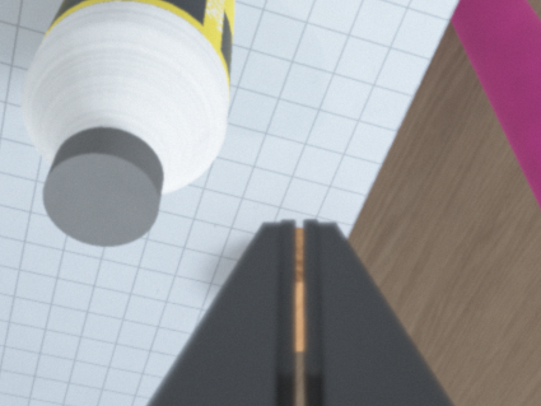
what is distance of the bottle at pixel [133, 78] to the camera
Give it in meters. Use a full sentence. The z-distance from the camera to the bottle at pixel [133, 78] is 0.225 meters.
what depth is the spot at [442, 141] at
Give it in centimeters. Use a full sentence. The depth of the spot at [442, 141] is 118.2 centimeters.
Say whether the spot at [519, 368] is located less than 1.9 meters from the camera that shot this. yes
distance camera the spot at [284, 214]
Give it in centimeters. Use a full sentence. The estimated depth of the spot at [284, 214] from the camera is 40.1 centimeters.
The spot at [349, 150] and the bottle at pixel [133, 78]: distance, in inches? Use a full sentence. The distance separating the spot at [349, 150] and the bottle at pixel [133, 78] is roughly 6.7 inches.
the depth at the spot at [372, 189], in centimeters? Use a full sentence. The spot at [372, 189] sits 123.0 centimeters from the camera.
